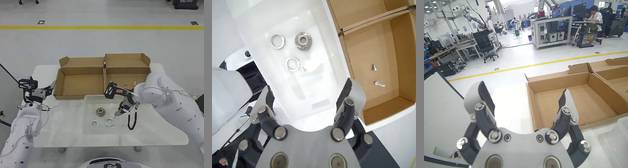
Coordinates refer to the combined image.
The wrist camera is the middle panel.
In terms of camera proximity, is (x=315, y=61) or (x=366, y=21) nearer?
(x=366, y=21)

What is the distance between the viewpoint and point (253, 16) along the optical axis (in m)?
0.23

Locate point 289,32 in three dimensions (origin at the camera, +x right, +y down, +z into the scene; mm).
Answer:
(-64, -161, 243)

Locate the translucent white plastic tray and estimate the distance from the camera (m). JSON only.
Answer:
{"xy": [323, 24], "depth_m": 0.231}

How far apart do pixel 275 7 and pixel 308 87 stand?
0.28m

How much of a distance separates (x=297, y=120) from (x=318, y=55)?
0.29m

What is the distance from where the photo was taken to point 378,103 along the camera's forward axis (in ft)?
0.99

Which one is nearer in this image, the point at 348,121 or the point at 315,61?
the point at 348,121

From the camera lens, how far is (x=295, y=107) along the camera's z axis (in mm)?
323

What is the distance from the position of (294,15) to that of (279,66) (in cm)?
17.2

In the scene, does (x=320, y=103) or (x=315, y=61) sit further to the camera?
(x=320, y=103)

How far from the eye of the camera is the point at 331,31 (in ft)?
0.78

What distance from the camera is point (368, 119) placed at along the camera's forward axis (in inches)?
10.65

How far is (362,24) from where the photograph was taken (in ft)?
0.57

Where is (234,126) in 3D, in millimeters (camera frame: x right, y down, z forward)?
(-1286, 780, 1258)

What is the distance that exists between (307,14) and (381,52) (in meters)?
0.28

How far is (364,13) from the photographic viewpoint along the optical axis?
217 mm

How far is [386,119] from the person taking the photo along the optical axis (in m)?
0.33
